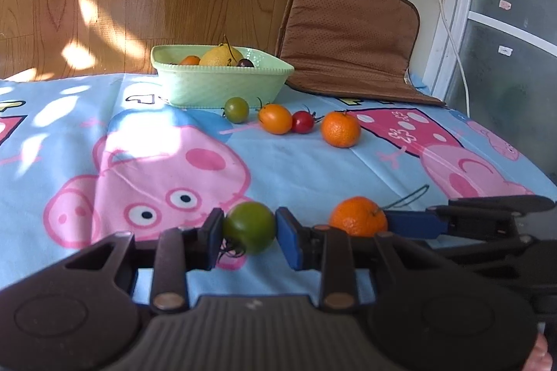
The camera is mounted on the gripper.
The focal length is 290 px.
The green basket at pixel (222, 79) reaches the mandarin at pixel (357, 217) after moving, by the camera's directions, 10 cm right, 12 cm down and 15 cm back.
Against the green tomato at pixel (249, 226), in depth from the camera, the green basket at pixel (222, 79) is farther.
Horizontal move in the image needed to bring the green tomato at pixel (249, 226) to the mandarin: right.
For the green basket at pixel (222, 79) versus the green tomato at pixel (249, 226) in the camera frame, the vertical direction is up.
